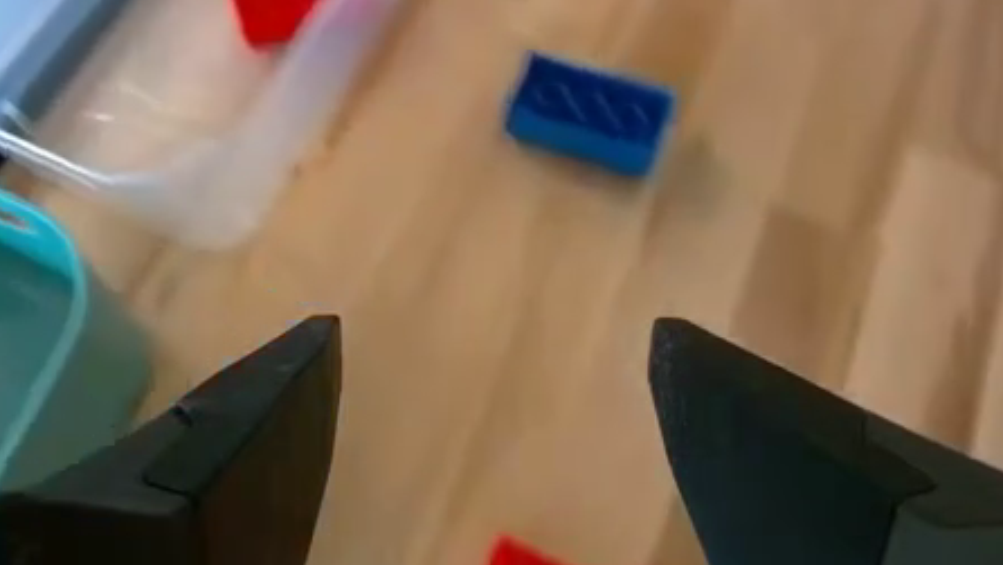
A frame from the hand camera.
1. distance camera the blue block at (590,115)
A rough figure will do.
29 cm
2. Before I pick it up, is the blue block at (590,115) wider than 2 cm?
yes
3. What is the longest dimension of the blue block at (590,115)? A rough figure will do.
6 cm
